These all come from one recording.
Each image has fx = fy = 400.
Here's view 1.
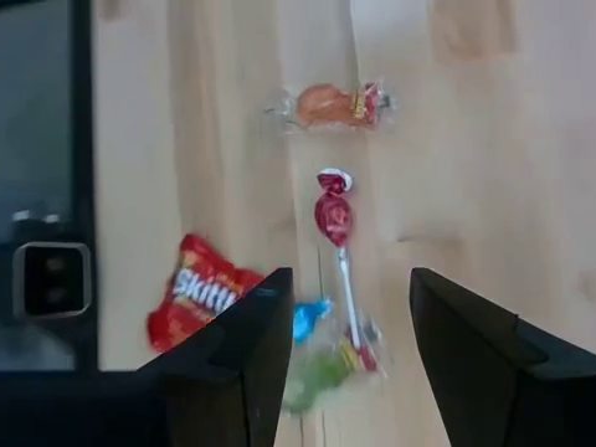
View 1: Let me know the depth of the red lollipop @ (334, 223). That's 8.7 inches.
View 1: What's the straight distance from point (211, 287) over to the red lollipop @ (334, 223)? The distance is about 3.1 inches.
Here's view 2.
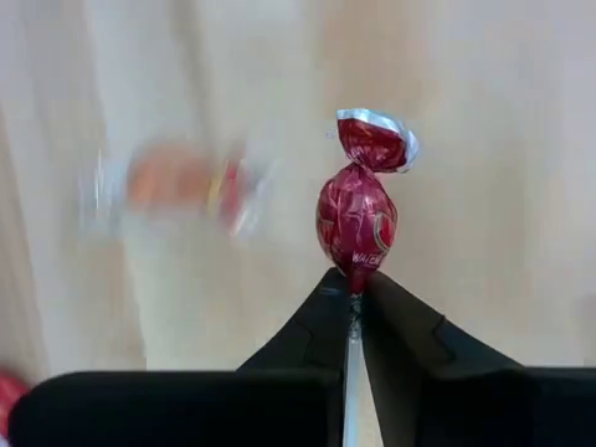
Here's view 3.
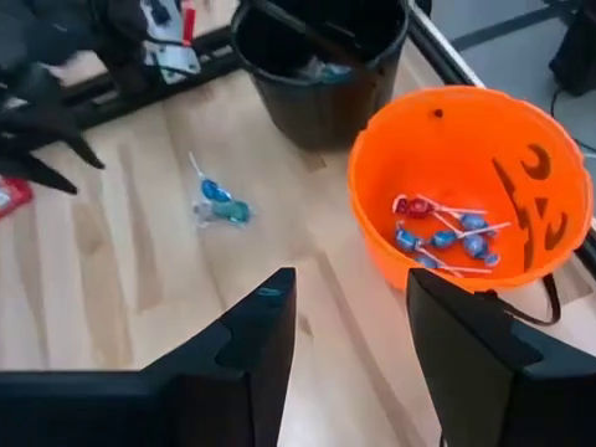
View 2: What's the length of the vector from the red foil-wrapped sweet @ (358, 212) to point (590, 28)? approx 4.9 inches
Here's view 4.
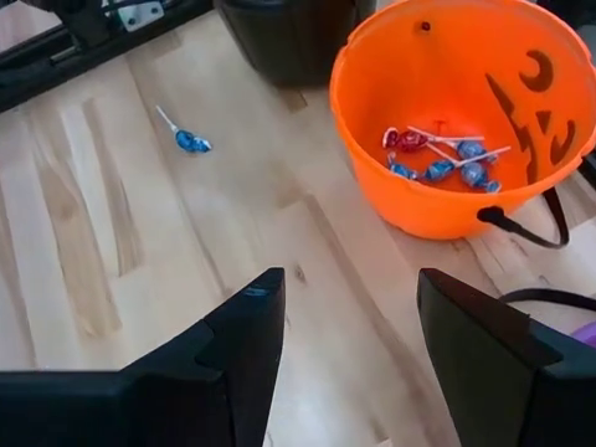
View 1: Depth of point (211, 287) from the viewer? Somewhere near 9.3 inches.
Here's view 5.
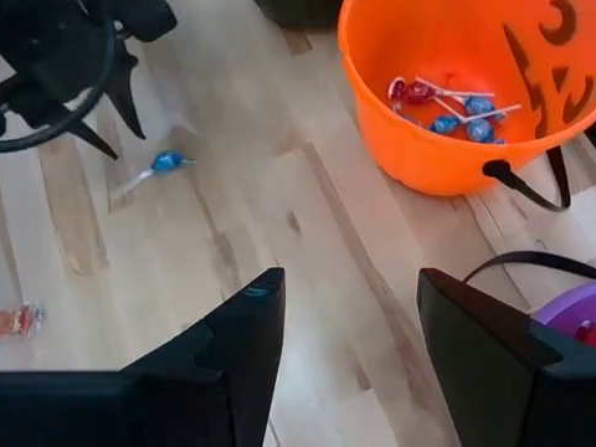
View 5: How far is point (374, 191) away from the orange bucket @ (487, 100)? Best guess: 5.3 inches.
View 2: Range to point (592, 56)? It's roughly 5.4 inches from the lens.
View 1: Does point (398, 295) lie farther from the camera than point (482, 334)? Yes.
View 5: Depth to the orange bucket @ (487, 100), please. I'd say 14.1 inches.
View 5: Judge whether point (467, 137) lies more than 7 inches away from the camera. Yes.
